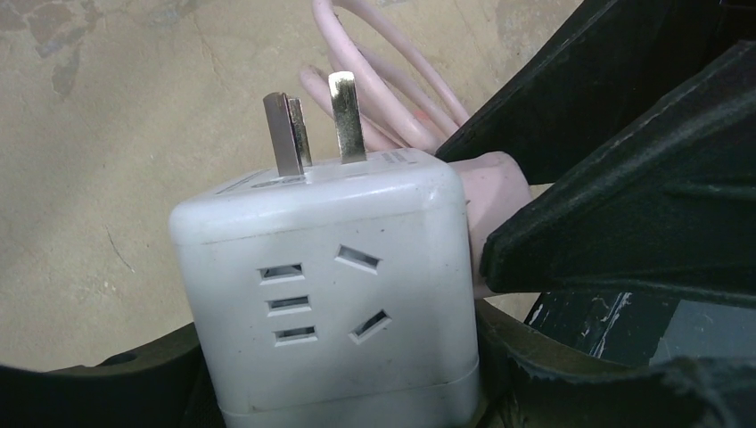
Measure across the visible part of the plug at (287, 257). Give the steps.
True size: about 5.4 cm
Opposite edges: (179, 266), (469, 244)
Size in the image = sqrt((469 - 179)^2 + (266 - 244)^2) = 291 px
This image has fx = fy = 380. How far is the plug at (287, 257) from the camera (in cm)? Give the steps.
Depth = focal length * true size / size in the image = 380 * 5.4 / 291 = 7.1 cm
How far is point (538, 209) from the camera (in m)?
0.074
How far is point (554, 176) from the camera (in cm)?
11.9
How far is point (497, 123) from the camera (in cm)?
10.9
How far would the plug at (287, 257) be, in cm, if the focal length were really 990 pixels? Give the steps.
Depth = focal length * true size / size in the image = 990 * 5.4 / 291 = 18.4 cm
